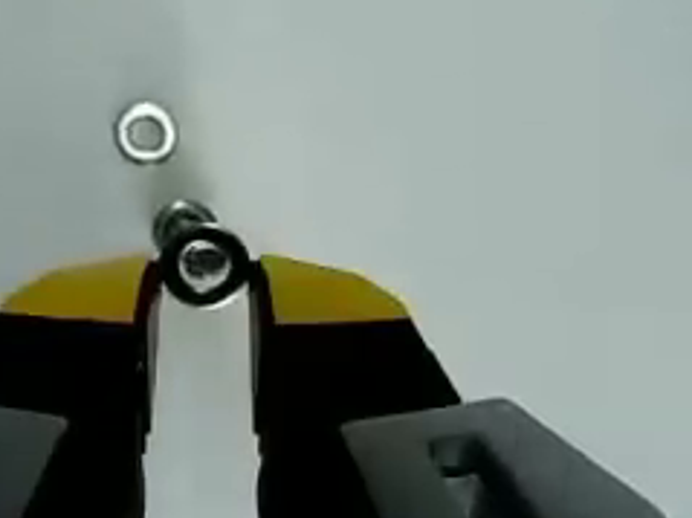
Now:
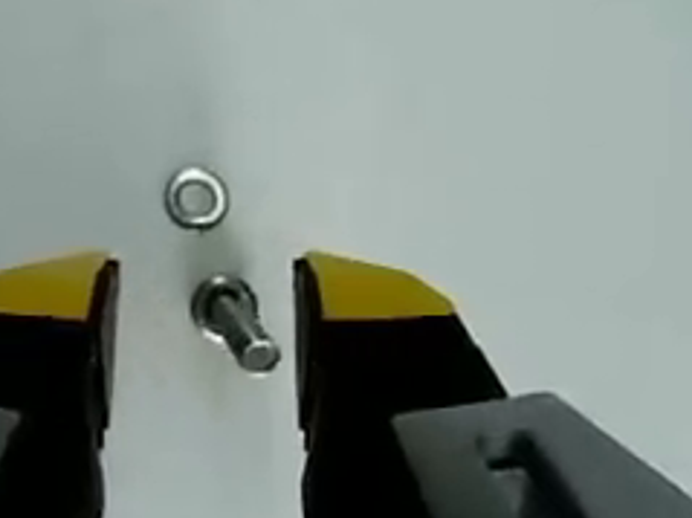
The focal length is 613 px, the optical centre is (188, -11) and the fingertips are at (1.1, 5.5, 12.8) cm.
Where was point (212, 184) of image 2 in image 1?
[161, 118]
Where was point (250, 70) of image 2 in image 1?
[188, 7]
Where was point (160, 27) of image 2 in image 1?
out of view
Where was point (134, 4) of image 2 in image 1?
out of view
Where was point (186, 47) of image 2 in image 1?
out of view
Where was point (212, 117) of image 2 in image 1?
[156, 57]
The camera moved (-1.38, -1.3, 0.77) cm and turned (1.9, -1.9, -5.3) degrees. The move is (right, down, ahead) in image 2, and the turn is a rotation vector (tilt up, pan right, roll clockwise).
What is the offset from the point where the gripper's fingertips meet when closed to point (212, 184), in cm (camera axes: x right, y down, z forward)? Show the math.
In image 1: (161, 118)
Lens distortion: too large to triangulate
Depth by eye ≈ 18.0 cm
Right of the camera ≈ 0.7 cm
Down from the camera ≈ 6.0 cm
From the fingertips = (right, down, depth) − fingertips = (0.7, 6.0, 18.0) − (1.1, 5.5, 12.8) = (-0.4, 0.5, 5.2) cm
Would closing now pinch that exact spot? no
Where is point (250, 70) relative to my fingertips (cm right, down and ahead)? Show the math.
In image 1: (188, 7)
Lens distortion: small
Without the rotation = (188, 7) rotated by (-1.9, 1.9, 5.3) degrees = (206, 28)
Parallax in x = 206 − 250 = -44 px
Pixels from centre = 206 − 188 = 18 px
Depth = (focal length × move right − pixels from centre × move ahead) ÷ parallax = (613 × (-1.38) − 18 × 0.77) ÷ (-44) = (-845.94 − 13.86) ÷ (-44) = -859.8 ÷ (-44) = 19.5 cm
Right of the camera = (x − centre x) × depth ÷ focal length = (250 − 188) × 19.5 ÷ 613 = 2.0 cm
Down from the camera = (y − centre y) × depth ÷ focal length = (70 − (-11)) × 19.5 ÷ 613 = 2.6 cm
From the fingertips = (right, down, depth) − fingertips = (2.0, 2.6, 19.5) − (1.1, 5.5, 12.8) = (0.9, -2.9, 6.7) cm
Would closing now pinch that exact spot? no
